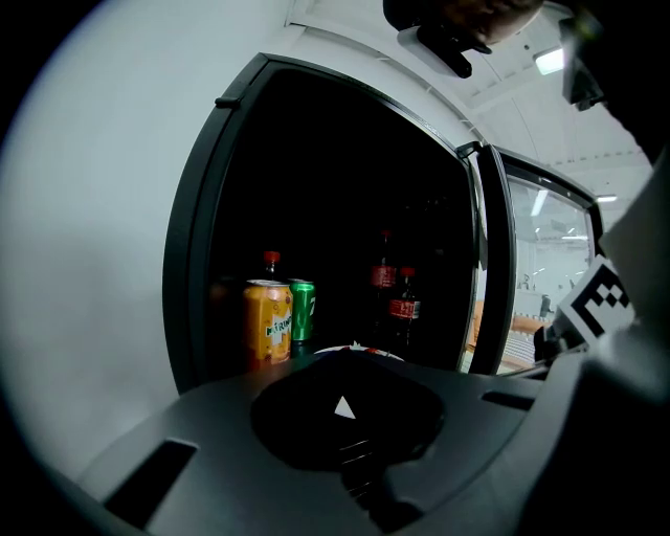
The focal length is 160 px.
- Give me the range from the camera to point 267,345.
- 6.1 inches
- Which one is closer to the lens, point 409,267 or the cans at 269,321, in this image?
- The cans at 269,321
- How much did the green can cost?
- The photo doesn't show the can's price, so I can't tell.
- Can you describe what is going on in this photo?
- A wide-angle wrist or gripper camera looks into a dark, black-framed fridge whose glass door is swung open to the right. Inside are drinks, including an orange-yellow can, a green can and dark bottles with red caps. Part of the gripper fills the bottom of the view, and a white wall and a bright room surround the fridge.
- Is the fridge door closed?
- No, the door is open.
